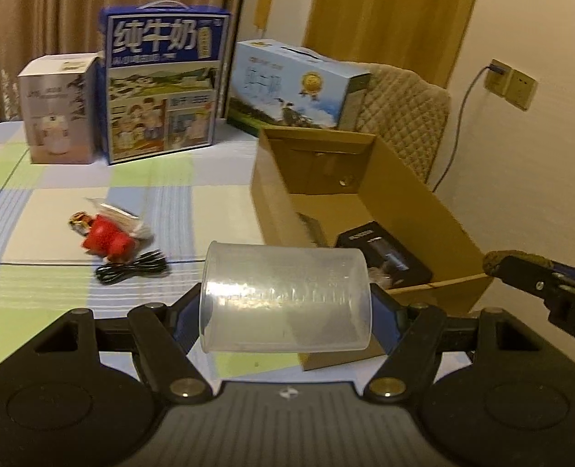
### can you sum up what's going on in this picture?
a robot gripper is reaching over a table with a pale striped cover, with a rounded whitish object between its black jaws. there's an open cardboard box with something black inside, a few closed cartons at the back and some small items on the left. part of another black robot arm shows at the right edge.

### Depth estimate for the light-blue carton at [292, 88], please. Give it in cm. Number only.
64.3

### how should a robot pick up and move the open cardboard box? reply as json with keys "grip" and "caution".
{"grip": "hold opposite side walls gently, or pinch one wall and slide it", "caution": "keep it level so the things inside don't spill, and don't crush the cardboard"}

### So how far is the spot at [83, 74] from the red toy at [107, 239]? Give it in cm. Number only.
28.5

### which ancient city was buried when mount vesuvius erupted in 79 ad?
pompeii, along with herculaneum

### How much distance separates the camera from the red toy at [107, 239]? Give it in cm. Number only.
40.0

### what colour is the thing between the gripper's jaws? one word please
white

